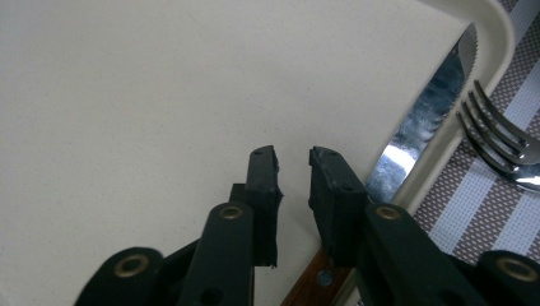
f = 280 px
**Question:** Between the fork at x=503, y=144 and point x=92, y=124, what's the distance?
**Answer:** 20.8cm

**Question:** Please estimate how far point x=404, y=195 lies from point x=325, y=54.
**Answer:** 8.3cm

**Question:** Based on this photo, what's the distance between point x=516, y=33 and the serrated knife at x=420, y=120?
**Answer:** 7.3cm

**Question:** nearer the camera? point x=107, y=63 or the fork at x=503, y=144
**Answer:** the fork at x=503, y=144

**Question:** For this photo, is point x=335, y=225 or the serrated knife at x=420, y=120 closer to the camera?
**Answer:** point x=335, y=225

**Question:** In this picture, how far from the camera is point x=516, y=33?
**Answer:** 14.1cm

